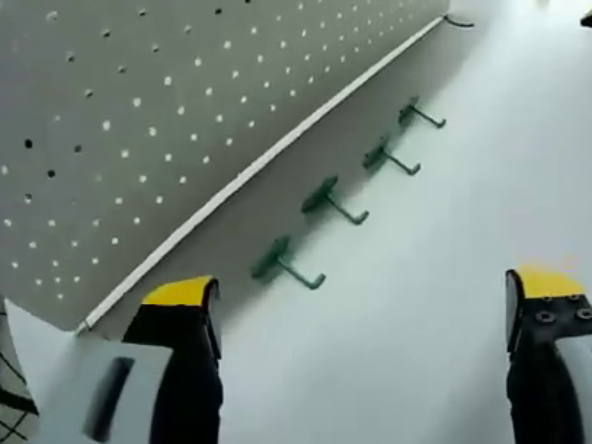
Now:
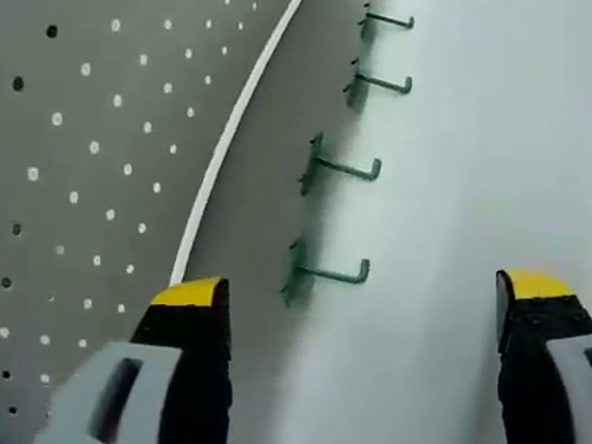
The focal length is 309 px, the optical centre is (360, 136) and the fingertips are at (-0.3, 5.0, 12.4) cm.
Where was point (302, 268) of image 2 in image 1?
[277, 259]
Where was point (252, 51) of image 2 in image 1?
[297, 116]
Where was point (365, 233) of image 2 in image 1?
[333, 258]
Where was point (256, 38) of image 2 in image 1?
[307, 103]
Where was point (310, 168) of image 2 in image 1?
[317, 197]
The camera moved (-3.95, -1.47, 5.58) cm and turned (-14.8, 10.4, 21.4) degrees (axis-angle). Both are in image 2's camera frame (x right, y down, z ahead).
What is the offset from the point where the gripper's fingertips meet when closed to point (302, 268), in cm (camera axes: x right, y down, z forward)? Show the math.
In image 1: (277, 259)
Lens distortion: too large to triangulate
Estimated depth ≈ 16.9 cm
Right of the camera ≈ -3.5 cm
Down from the camera ≈ 7.8 cm
From the fingertips = (right, down, depth) - fingertips = (-3.5, 7.8, 16.9) - (-0.3, 5.0, 12.4) = (-3.2, 2.8, 4.5) cm
Between the fingers? no
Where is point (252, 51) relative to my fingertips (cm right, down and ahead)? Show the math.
In image 1: (297, 116)
Lens distortion: too large to triangulate
Estimated depth ≈ 23.1 cm
Right of the camera ≈ -8.7 cm
Down from the camera ≈ -6.8 cm
From the fingertips = (right, down, depth) - fingertips = (-8.7, -6.8, 23.1) - (-0.3, 5.0, 12.4) = (-8.4, -11.8, 10.7) cm
Between the fingers? no
